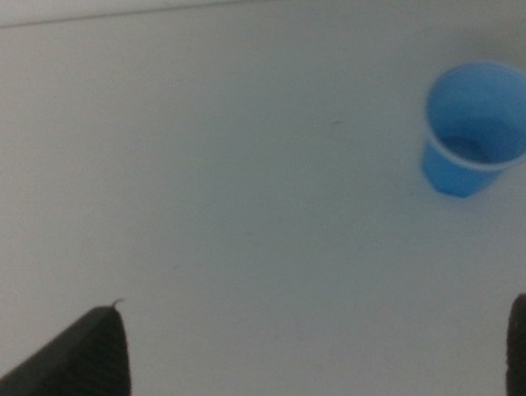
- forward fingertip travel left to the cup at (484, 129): 30.1 cm.
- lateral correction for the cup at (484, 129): Right.
